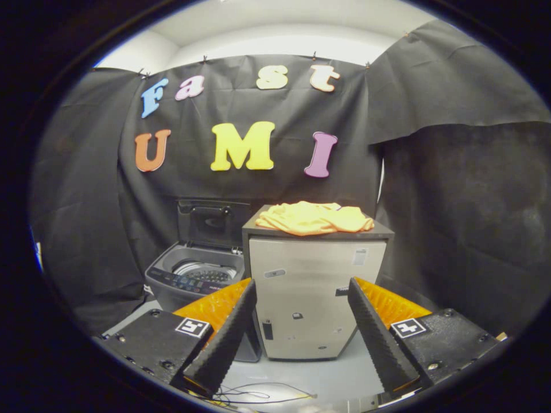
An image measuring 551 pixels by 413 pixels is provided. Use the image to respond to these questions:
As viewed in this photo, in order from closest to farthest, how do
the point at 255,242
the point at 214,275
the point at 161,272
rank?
1. the point at 255,242
2. the point at 161,272
3. the point at 214,275

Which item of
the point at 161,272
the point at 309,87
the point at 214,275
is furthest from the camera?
the point at 309,87

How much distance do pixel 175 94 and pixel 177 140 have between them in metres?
0.408

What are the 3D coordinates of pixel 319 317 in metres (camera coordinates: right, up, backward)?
(0.121, -0.396, -0.461)

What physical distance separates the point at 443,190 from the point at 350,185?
538 mm

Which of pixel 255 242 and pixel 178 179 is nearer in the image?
pixel 255 242

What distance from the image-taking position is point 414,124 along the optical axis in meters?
0.521

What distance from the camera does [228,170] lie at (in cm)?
100.3

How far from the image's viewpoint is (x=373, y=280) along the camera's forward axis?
1.381 feet

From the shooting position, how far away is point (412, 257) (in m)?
0.640

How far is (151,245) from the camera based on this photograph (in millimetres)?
1105

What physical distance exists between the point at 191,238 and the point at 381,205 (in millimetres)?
999

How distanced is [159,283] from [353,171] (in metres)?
1.079

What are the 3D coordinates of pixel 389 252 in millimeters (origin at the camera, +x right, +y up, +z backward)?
(293, -139, -403)

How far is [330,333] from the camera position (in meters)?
0.477

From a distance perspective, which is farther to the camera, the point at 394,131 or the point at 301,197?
the point at 301,197

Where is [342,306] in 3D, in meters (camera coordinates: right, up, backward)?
(0.184, -0.341, -0.445)

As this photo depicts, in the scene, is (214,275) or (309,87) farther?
(309,87)

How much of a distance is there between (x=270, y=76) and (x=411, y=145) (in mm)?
912

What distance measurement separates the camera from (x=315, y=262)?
422 mm

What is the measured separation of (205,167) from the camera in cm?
99.5

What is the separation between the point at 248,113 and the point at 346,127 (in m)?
0.577

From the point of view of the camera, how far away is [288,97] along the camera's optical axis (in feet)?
2.937
